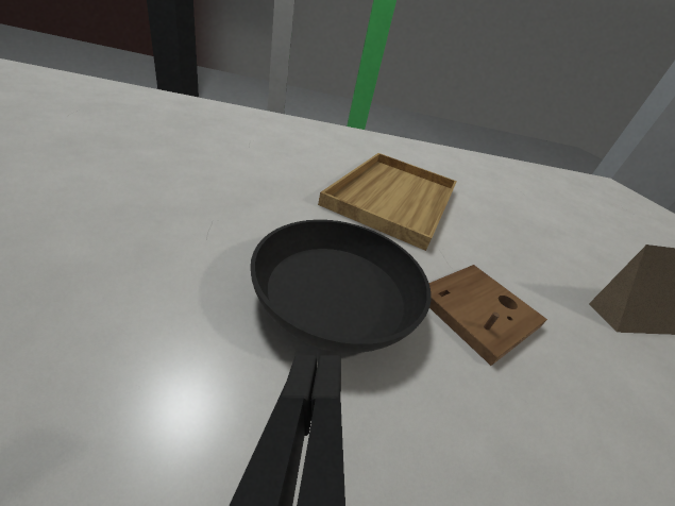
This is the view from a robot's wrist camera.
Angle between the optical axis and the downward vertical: 54°
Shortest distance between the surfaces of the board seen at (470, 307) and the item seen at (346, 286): 0.4 inches
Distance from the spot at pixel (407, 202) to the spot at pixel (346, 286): 8.4 inches
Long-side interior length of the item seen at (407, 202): 8.1 inches
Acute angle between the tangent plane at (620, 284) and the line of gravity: 0°
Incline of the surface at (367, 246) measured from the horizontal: 64°
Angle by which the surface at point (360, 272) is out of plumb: 90°
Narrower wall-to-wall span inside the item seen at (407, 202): 5.2 inches
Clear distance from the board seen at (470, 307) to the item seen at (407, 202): 1.8 inches
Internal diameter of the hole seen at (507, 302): 0.7 inches
